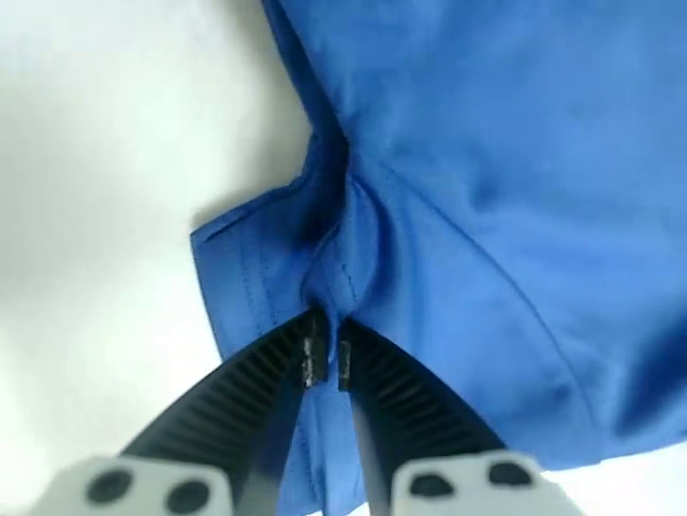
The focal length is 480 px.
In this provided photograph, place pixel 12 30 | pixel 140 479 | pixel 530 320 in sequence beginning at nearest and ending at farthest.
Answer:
pixel 140 479, pixel 12 30, pixel 530 320

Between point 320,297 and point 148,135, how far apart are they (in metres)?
0.067

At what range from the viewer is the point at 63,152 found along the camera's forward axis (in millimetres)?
136

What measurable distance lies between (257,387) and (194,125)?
7.8 centimetres

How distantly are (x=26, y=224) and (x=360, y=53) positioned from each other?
10.8 centimetres

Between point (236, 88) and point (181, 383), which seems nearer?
point (236, 88)

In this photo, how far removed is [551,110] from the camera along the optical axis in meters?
0.137

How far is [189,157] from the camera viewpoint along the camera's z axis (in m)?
0.139

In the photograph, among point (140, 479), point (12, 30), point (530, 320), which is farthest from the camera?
point (530, 320)

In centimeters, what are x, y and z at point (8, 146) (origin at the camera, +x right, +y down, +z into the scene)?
(-9.7, -3.1, 13.5)

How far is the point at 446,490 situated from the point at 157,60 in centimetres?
12.5

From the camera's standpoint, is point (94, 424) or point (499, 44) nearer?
point (499, 44)

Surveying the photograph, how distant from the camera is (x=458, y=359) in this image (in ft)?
0.523

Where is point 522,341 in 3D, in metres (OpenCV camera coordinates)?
(0.055, 0.027, 0.159)

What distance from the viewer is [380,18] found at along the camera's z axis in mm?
125

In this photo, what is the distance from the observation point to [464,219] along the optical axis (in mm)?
144

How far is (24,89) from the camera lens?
0.429ft

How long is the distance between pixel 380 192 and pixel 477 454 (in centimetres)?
7.7

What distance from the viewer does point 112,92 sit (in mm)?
133

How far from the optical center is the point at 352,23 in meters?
0.124

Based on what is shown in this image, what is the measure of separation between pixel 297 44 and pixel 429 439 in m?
0.103

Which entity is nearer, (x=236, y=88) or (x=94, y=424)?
(x=236, y=88)

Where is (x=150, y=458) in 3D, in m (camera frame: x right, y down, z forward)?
(-0.033, 0.033, 0.080)
